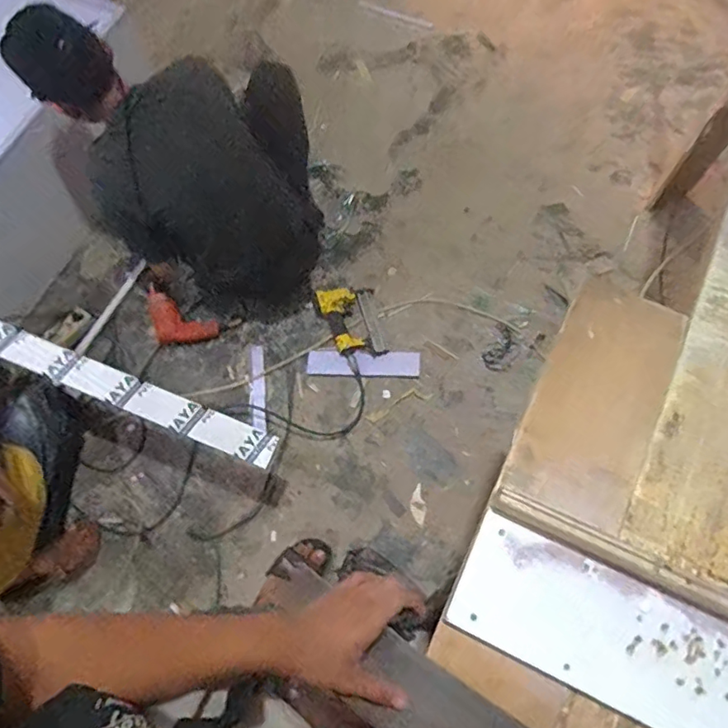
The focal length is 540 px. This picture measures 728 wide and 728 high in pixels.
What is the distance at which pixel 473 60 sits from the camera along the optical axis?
1816mm

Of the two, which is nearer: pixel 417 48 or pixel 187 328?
pixel 187 328

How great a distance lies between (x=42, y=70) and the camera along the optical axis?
3.516 feet

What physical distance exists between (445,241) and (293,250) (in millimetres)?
446

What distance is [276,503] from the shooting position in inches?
54.49

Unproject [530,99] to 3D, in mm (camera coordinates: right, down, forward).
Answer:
(533, -847, 1732)

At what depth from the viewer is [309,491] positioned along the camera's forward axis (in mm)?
1397

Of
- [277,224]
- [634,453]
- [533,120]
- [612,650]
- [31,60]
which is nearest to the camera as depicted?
[612,650]

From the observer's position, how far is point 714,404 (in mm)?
631

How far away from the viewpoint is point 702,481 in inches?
23.81

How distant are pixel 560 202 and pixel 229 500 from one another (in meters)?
1.243

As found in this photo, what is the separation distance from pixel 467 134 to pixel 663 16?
37.10 inches

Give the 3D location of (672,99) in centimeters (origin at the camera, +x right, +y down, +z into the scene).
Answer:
(100.8, -86.5, 176.8)

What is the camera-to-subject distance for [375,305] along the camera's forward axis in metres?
1.523

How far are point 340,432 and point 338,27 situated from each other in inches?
56.00

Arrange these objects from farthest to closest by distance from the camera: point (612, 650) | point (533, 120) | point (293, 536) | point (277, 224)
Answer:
point (533, 120) → point (277, 224) → point (293, 536) → point (612, 650)

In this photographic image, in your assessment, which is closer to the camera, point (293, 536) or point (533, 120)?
point (293, 536)

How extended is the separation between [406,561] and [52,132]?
1.345 meters

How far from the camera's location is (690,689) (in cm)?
52.3

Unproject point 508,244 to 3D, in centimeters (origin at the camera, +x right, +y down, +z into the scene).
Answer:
(41.9, -34.5, 156.5)

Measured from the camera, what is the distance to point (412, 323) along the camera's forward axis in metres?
1.510

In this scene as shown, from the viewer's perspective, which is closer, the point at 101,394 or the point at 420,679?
the point at 420,679

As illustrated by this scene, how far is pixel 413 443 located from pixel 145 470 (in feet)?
2.312
